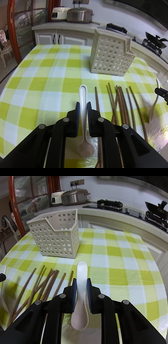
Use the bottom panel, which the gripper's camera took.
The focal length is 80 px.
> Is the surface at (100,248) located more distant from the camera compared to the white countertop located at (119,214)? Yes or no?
no
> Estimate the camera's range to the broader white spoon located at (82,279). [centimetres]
11.5 cm
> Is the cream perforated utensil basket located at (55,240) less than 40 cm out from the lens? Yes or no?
yes
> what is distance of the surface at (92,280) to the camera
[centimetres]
21.1 cm
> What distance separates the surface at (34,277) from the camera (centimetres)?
21.7 cm
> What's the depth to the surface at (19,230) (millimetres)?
843 mm
